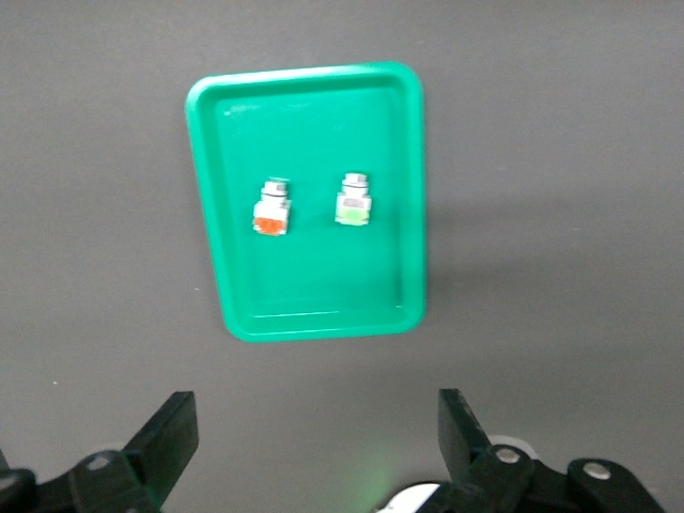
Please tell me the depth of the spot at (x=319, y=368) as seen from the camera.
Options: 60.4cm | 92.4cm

60.4cm

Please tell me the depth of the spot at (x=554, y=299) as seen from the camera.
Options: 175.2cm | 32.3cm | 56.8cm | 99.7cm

56.8cm

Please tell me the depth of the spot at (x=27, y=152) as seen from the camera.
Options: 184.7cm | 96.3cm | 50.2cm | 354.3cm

50.2cm

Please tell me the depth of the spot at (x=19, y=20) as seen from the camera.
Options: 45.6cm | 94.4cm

45.6cm

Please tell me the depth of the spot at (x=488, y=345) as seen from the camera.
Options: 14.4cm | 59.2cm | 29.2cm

59.2cm

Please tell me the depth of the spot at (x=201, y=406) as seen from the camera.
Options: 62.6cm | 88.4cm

62.6cm

